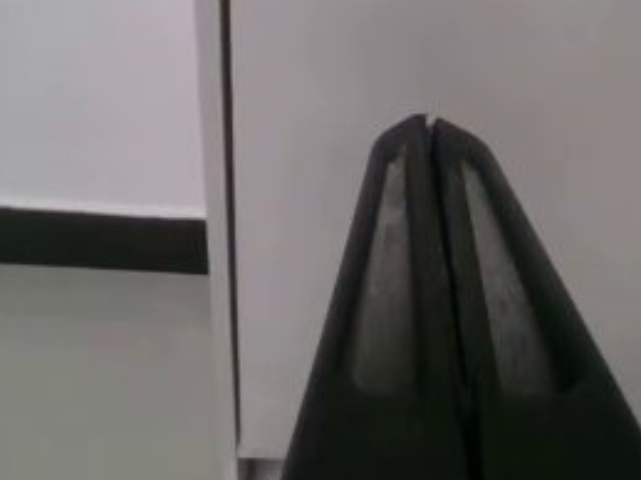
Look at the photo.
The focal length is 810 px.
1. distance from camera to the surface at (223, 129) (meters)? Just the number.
0.291
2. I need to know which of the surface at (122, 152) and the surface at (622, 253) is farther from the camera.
surface at (122, 152)
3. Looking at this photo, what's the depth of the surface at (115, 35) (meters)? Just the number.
0.577
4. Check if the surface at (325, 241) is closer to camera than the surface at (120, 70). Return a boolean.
True
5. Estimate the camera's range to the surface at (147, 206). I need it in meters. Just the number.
0.700
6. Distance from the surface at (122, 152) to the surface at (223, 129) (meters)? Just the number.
0.389
